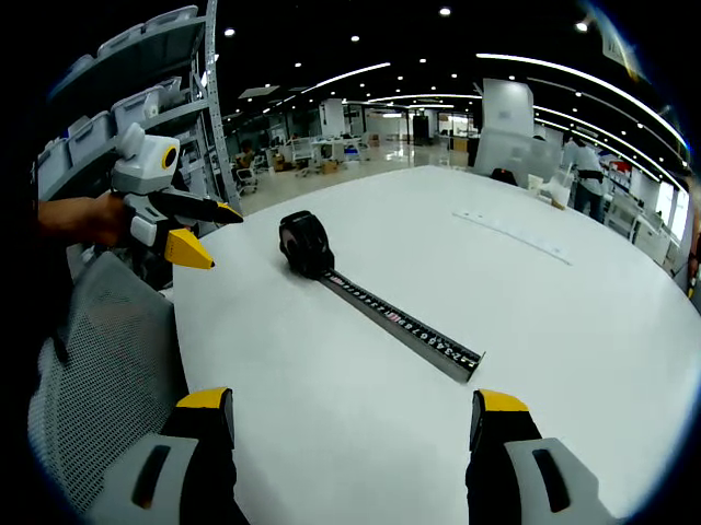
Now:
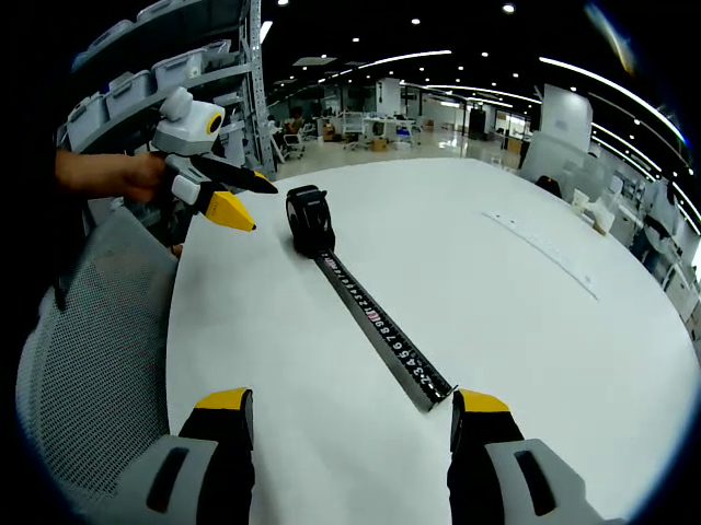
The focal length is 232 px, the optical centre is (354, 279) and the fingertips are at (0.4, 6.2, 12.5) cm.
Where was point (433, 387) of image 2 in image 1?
[465, 360]
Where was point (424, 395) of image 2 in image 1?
[459, 368]
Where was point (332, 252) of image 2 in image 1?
[334, 270]
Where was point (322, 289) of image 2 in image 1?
[336, 305]
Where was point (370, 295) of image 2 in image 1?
[384, 300]
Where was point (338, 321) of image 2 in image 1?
[361, 330]
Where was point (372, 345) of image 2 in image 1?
[401, 342]
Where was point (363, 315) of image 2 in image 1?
[384, 319]
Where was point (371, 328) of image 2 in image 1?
[397, 328]
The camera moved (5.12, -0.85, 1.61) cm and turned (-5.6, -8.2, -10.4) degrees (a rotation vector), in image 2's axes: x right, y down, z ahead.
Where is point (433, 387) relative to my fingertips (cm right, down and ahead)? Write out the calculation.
Match in image 1: (465, 360)
Lens distortion: too large to triangulate
Depth ≈ 15.9 cm
Right of the camera ≈ 6.2 cm
Down from the camera ≈ 8.4 cm
From the fingertips = (right, down, depth) - fingertips = (6.2, 8.4, 15.9) - (0.4, 6.2, 12.5) = (5.8, 2.2, 3.4) cm
Between the fingers? no
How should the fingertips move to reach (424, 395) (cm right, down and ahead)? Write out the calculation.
Match in image 1: (459, 368)
Lens distortion: too large to triangulate
Depth ≈ 15.7 cm
Right of the camera ≈ 5.4 cm
Down from the camera ≈ 8.9 cm
From the fingertips = (right, down, depth) - fingertips = (5.4, 8.9, 15.7) - (0.4, 6.2, 12.5) = (5.0, 2.7, 3.2) cm
Between the fingers? no
